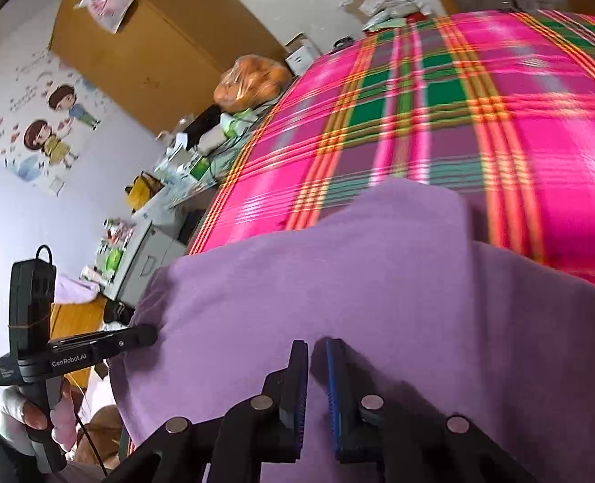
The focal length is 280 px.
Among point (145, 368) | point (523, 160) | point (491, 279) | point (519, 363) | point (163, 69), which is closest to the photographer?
point (519, 363)

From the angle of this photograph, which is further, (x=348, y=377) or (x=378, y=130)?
(x=378, y=130)

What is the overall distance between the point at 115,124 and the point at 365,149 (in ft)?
6.232

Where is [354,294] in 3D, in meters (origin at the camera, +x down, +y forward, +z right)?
(0.026, 0.132, 0.028)

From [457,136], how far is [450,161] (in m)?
0.028

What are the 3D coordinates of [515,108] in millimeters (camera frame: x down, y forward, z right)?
(-106, 139, 156)

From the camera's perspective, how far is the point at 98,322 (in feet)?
3.669

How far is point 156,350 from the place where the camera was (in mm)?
218

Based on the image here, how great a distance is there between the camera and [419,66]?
0.247 m

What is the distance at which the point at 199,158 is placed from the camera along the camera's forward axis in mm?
928

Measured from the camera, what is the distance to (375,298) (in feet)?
0.402

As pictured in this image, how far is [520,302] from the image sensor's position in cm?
8.0

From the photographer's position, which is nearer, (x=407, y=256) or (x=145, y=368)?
(x=407, y=256)

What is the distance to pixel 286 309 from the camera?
155 millimetres

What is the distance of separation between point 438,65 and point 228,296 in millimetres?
310

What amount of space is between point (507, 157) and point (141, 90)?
5.794 ft

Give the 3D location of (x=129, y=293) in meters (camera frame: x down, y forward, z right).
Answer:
(0.211, 1.079, -0.767)

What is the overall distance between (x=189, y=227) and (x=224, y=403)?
1569 millimetres

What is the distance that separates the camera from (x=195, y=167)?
0.916 m

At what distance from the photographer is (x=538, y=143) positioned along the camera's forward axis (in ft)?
0.380

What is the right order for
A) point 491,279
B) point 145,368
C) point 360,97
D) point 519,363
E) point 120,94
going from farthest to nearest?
point 120,94
point 360,97
point 145,368
point 491,279
point 519,363

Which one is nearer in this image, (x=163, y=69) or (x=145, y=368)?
(x=145, y=368)

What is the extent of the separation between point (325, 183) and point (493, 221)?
13.2 cm
